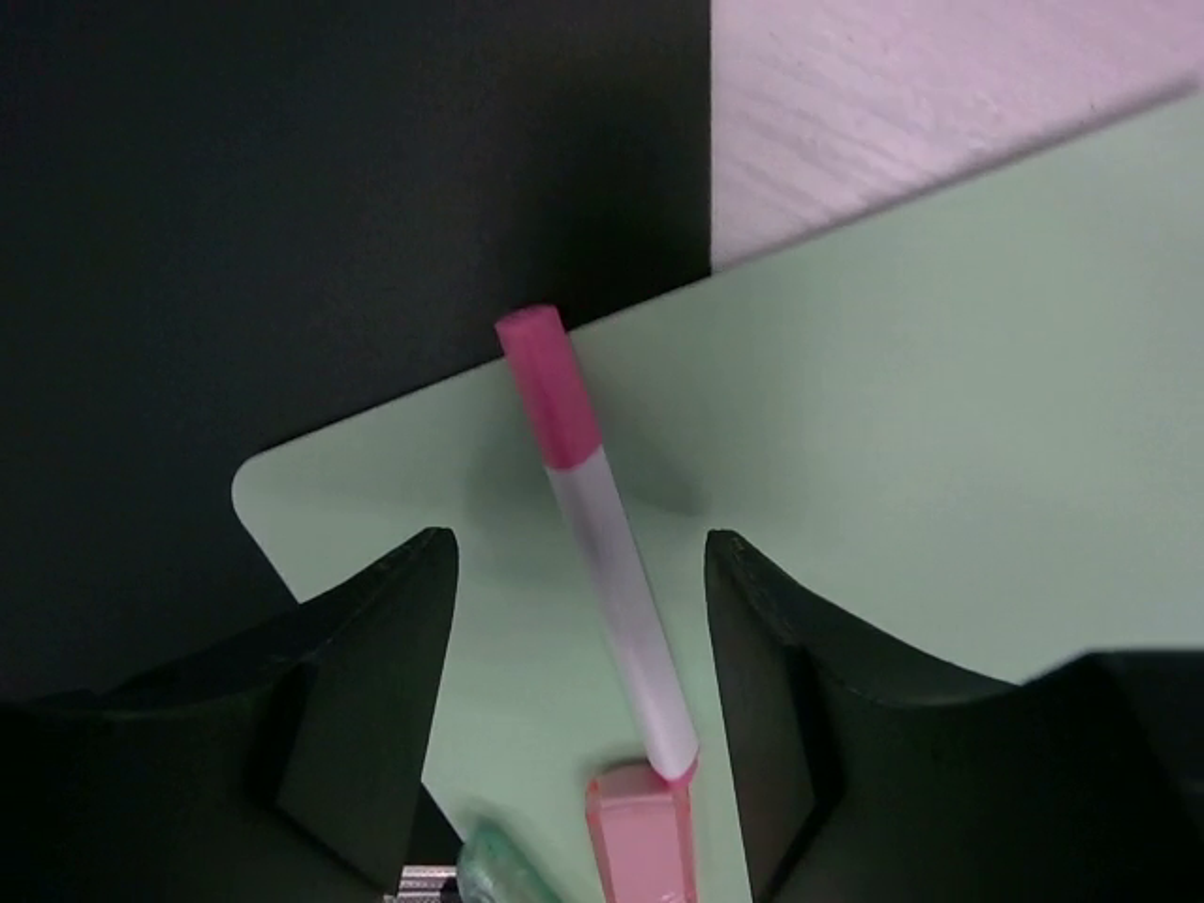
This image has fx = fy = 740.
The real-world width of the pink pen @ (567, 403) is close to 1.1cm.
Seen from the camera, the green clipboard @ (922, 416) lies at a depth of 15.1cm.
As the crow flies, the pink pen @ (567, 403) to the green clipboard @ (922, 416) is 7.3cm.
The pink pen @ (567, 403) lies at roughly 14.4cm from the camera.
